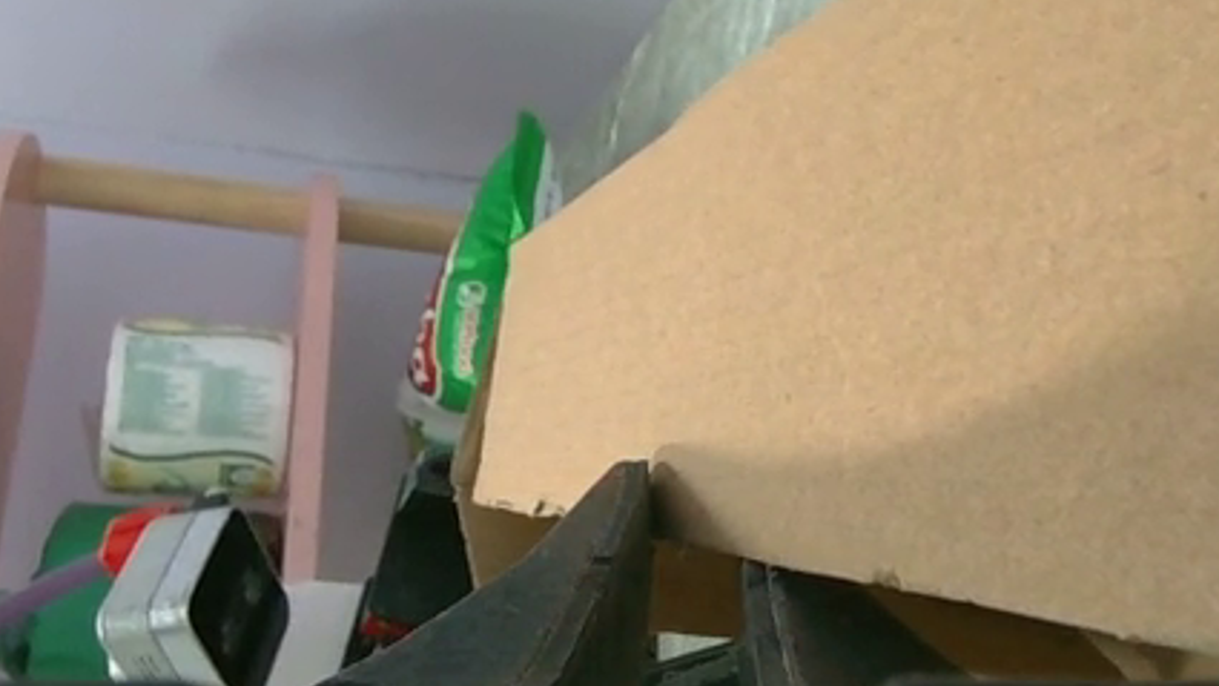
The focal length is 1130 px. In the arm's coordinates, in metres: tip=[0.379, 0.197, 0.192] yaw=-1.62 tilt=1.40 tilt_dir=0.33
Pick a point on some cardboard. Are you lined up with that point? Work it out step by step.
Cardboard: pixel (1148, 274)
Spot straight below the gripper: (693, 492)
Offset right in the image ~ 0.075 m
Offset up in the image ~ 0.008 m
Image right, in the arm's axes = (cos(yaw), sin(yaw)) = (cos(-1.62), sin(-1.62)) = (-0.049, -0.999)
Image up, in the arm's axes = (-sin(yaw), cos(yaw)) = (0.999, -0.049)
Move = offset right * image right + offset up * image up = 0.075 * (-0.049, -0.999) + 0.008 * (0.999, -0.049) = (0.004, -0.075) m
Target = tip + move = (0.379, 0.197) + (0.004, -0.075) = (0.383, 0.122) m
Distance to move = sqrt(0.004**2 + (-0.075)**2) = 0.075 m
Lined up (within 0.02 m)? 0.075 >= 0.02, so no
